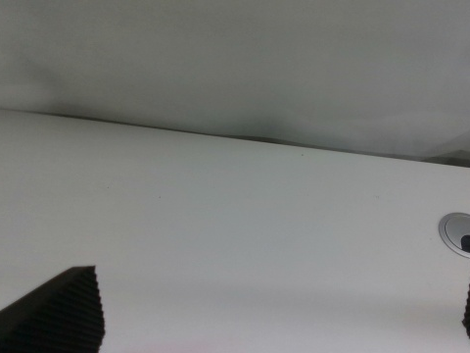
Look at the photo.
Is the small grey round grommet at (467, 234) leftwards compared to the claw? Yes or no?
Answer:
No.
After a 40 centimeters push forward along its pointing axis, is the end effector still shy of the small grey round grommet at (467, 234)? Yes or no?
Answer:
No.
